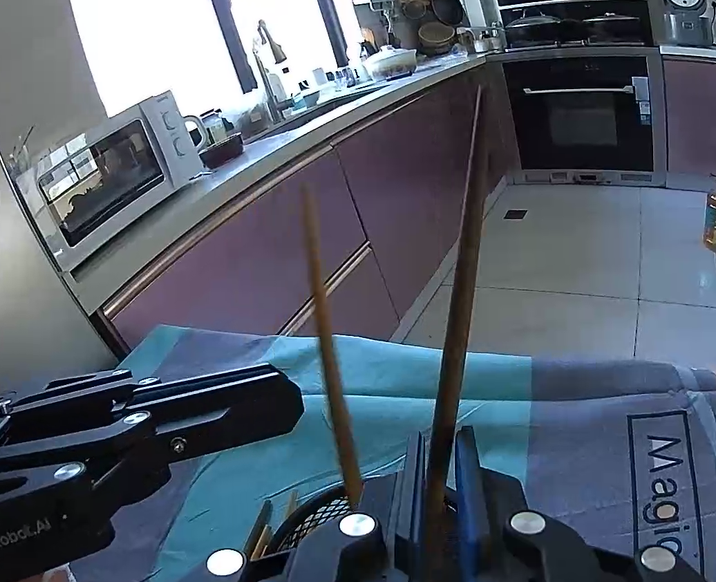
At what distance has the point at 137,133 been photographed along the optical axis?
32.52 inches

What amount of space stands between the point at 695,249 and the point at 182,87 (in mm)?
2173

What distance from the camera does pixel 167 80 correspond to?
1.380 m

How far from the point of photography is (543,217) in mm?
1923

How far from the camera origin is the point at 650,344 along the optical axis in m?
1.078

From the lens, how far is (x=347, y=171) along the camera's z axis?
1.151 m

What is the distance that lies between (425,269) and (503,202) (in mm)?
889

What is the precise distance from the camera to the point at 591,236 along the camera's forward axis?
165.7cm

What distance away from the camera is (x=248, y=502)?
0.852ft

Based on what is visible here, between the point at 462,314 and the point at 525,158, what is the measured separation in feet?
7.970

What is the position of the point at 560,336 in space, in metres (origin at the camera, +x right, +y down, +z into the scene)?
(0.651, 0.138, 1.254)

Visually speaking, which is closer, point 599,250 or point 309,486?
point 309,486

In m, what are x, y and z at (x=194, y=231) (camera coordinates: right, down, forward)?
(-0.316, -0.119, 0.771)

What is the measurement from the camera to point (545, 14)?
1877 mm

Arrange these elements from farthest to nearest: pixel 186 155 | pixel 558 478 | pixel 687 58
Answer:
pixel 687 58 → pixel 186 155 → pixel 558 478

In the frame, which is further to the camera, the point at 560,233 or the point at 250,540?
the point at 560,233

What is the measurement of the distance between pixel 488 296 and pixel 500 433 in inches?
54.37

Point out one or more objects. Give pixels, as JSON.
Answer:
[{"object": "darker wooden chopstick", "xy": [455, 310]}]
